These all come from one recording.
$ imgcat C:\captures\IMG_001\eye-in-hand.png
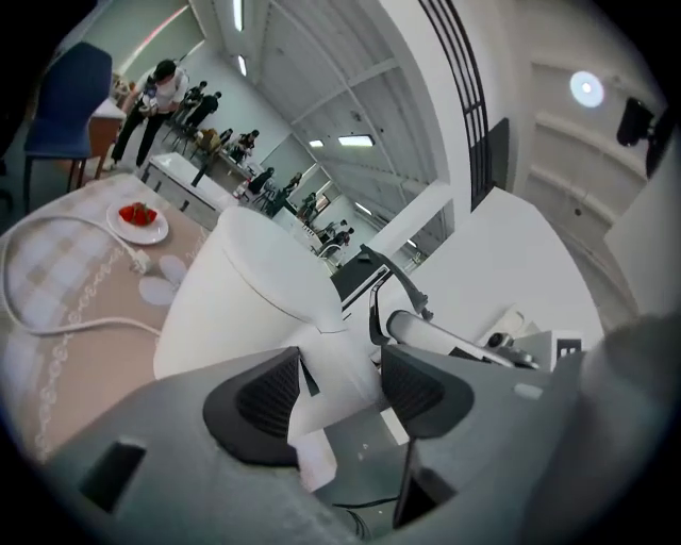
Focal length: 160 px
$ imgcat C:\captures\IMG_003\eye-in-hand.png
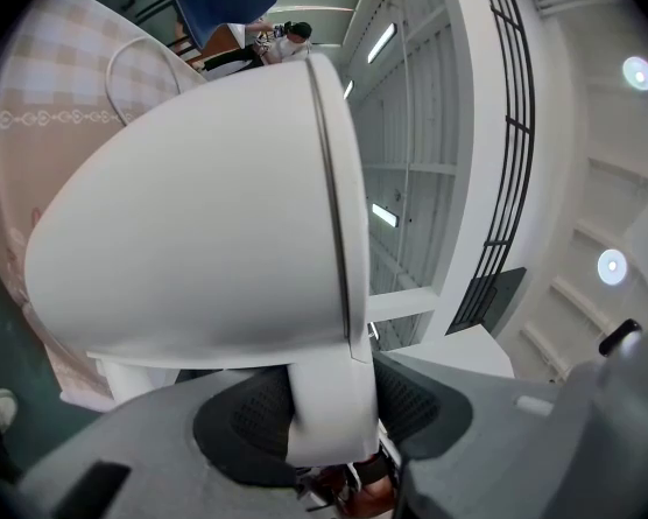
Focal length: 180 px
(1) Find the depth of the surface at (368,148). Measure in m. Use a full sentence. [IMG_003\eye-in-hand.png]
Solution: The estimated depth of the surface at (368,148) from the camera is 4.0 m.
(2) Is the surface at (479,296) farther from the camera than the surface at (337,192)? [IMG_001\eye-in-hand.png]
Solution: no
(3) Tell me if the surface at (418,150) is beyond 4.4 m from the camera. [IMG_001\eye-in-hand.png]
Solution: no
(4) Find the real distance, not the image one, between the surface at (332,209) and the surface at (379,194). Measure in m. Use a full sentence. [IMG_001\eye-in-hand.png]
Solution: As the crow flies, the surface at (332,209) to the surface at (379,194) is 1.5 m.
